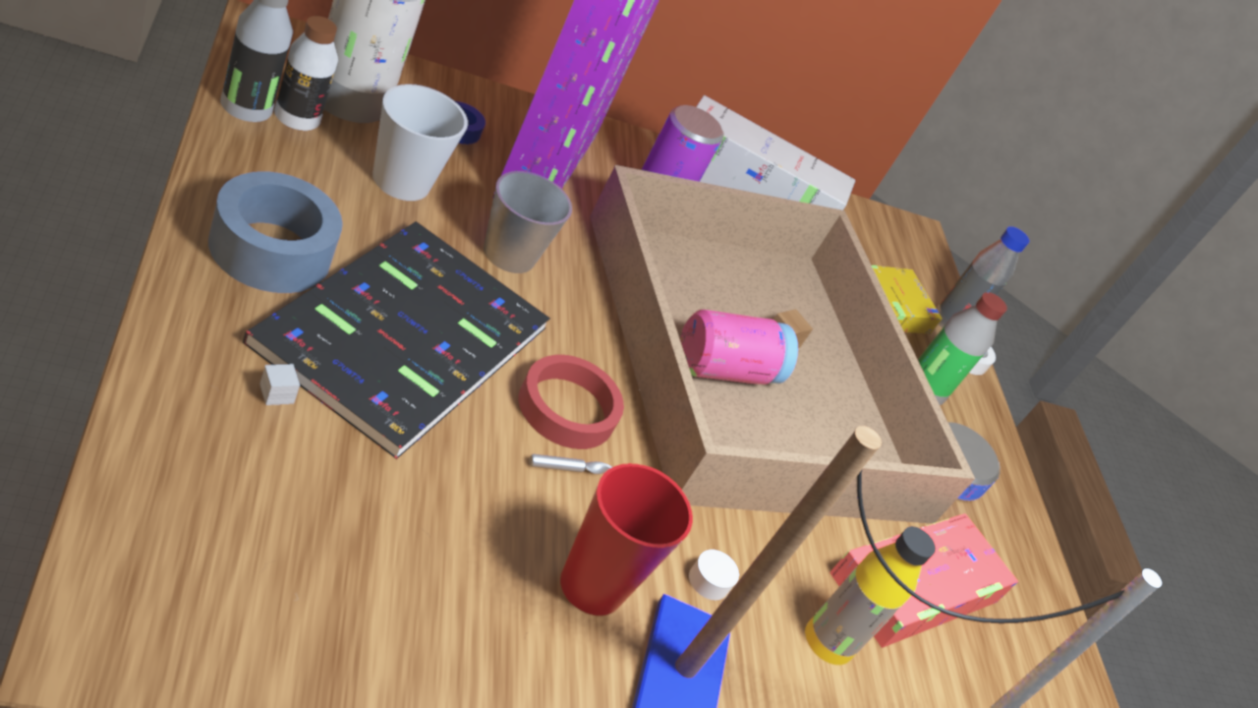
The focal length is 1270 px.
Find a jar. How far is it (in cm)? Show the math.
Pixel: (738, 347)
Edges: (734, 381), (742, 314)
Size in the image = sqrt((742 - 734)**2 + (381 - 314)**2) = 67 px
Physical size ~ 6.7 cm
Depth = focal length * physical size / size in the image = 1270 * 6.7 / 67 = 127.0 cm
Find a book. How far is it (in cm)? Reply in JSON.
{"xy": [399, 336], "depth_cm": 115.2}
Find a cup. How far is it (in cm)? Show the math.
Pixel: (518, 233)
Edges: (489, 260), (547, 179)
Size in the image = sqrt((547 - 489)**2 + (260 - 179)**2) = 100 px
Physical size ~ 10.3 cm
Depth = focal length * physical size / size in the image = 1270 * 10.3 / 100 = 130.8 cm
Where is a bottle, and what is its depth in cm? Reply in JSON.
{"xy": [985, 273], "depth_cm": 148.9}
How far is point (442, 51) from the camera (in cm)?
174.8
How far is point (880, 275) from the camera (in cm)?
152.2
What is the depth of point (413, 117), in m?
1.32
